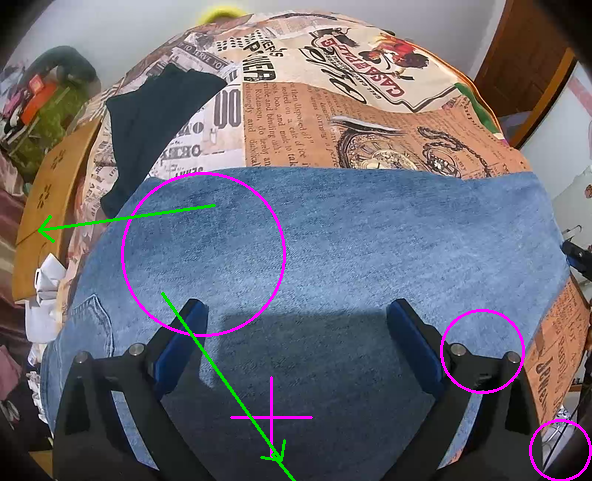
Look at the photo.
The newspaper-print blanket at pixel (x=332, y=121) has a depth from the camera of 24 cm.
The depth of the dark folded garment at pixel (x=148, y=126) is 30 cm.
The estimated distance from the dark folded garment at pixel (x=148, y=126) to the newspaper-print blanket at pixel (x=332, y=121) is 31 cm.
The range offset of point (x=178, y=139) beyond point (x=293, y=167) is 3 cm.
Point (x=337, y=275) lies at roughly 13 cm from the camera.
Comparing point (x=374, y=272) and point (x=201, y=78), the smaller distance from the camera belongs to point (x=374, y=272).
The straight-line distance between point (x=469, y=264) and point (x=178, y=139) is 29 cm.
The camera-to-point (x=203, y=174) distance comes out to 16 cm.
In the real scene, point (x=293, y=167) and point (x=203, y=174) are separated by 7 cm, point to point.
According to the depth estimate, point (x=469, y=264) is 14 cm from the camera.
